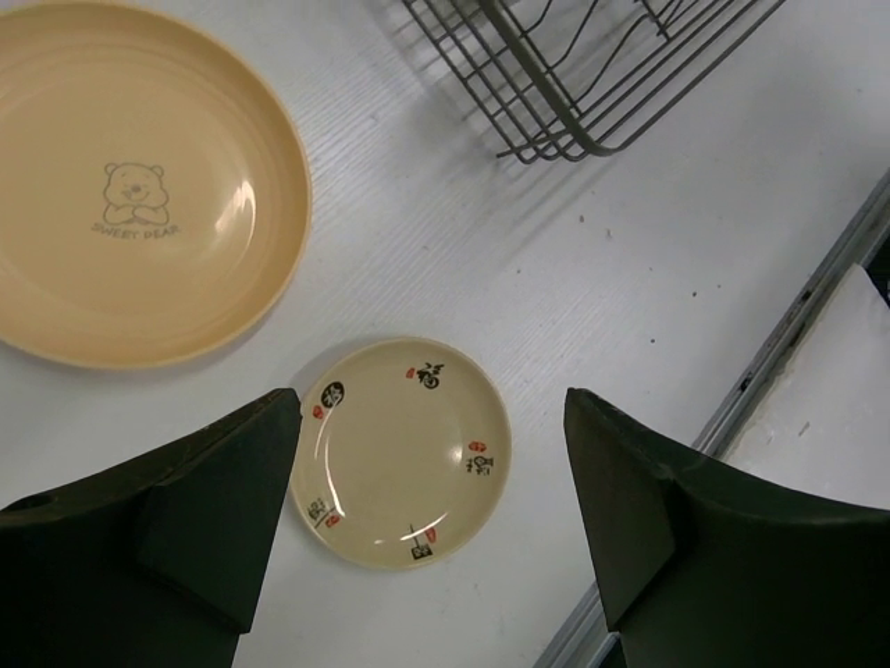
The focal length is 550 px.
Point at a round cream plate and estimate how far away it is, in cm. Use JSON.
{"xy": [403, 465], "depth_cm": 37.2}
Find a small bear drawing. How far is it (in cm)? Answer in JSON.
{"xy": [136, 198], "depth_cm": 31.3}
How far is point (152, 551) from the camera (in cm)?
7.8
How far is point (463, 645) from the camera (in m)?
0.386
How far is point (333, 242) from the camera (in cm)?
35.7
